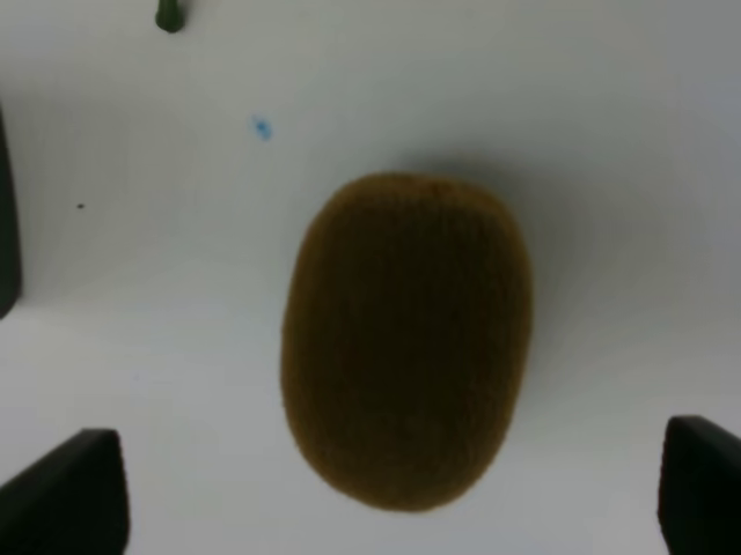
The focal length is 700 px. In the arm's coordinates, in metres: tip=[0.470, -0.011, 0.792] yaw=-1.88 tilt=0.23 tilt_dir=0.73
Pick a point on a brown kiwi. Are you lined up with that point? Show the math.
Brown kiwi: pixel (404, 340)
Going straight down, the gripper lands at: (415, 404)
Offset right in the picture: about -0.002 m
Offset up in the picture: about 0.013 m
Picture right, in the arm's axes = (cos(yaw), sin(yaw)) = (cos(-1.88), sin(-1.88)) = (-0.304, -0.953)
Picture up, in the arm's axes = (-sin(yaw), cos(yaw)) = (0.953, -0.304)
Move = offset right * picture right + offset up * picture up = -0.002 * (-0.304, -0.953) + 0.013 * (0.953, -0.304) = (0.013, -0.002) m
Target = tip + move = (0.470, -0.011) + (0.013, -0.002) = (0.483, -0.013) m
Distance to move = sqrt(0.013^2 + (-0.002)^2) = 0.013 m
Lined up (within 0.02 m)? 0.013 < 0.02, so yes
